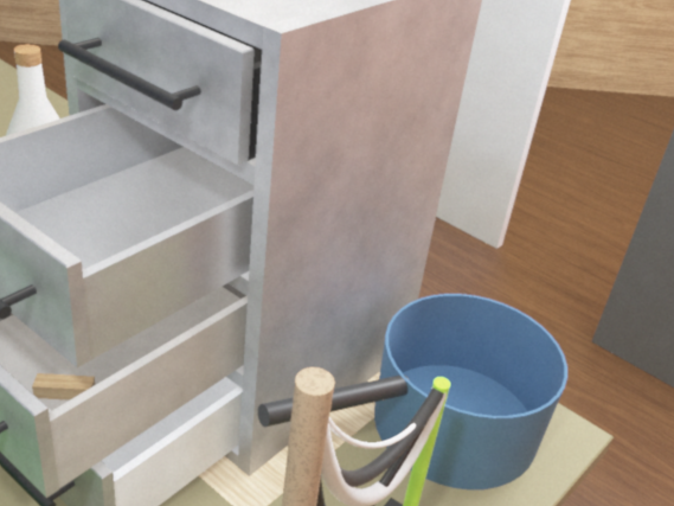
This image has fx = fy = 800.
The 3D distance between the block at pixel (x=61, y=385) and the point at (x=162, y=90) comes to 29 cm.
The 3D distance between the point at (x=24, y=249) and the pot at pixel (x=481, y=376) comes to 62 cm.
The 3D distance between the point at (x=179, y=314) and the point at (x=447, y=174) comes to 182 cm.
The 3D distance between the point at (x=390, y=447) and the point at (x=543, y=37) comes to 179 cm.
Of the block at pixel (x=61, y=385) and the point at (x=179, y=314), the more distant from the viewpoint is the point at (x=179, y=314).
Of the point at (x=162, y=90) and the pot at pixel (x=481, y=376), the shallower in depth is the point at (x=162, y=90).
